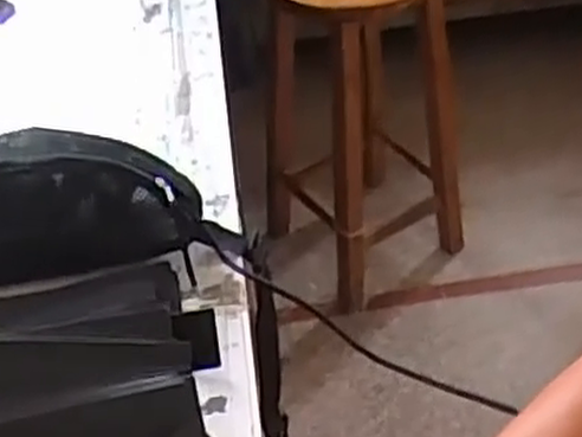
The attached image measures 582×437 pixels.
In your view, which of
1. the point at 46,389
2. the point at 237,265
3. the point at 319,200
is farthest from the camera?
the point at 319,200

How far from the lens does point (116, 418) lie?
0.627 m

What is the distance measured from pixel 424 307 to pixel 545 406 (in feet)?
4.325

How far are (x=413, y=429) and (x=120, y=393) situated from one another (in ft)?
3.185

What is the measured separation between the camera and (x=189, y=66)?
1.000 m

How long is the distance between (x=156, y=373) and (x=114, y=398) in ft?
0.108

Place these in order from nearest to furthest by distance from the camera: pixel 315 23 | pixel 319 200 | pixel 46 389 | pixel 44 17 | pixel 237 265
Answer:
pixel 46 389 < pixel 237 265 < pixel 44 17 < pixel 319 200 < pixel 315 23

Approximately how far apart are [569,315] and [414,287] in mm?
303

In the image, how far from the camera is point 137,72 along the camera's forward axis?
43.45 inches

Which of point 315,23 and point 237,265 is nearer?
point 237,265

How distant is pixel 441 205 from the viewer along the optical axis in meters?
1.739

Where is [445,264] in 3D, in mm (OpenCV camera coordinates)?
(308, 92, 1800)

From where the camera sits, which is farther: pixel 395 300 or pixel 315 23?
pixel 315 23

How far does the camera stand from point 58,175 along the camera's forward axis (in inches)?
29.24

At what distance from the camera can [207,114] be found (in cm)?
91.1

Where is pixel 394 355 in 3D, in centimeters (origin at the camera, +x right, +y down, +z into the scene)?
(18.8, 24.8, 163.4)

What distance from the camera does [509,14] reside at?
2.124 m

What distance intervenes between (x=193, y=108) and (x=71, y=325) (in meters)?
0.324

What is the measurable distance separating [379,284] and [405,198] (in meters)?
0.214

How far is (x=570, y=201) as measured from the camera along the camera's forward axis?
1.843 m

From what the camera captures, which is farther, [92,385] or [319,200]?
[319,200]

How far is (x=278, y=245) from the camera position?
1.802 metres

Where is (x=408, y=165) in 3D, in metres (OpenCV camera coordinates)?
(0.238, -0.107, 1.825)
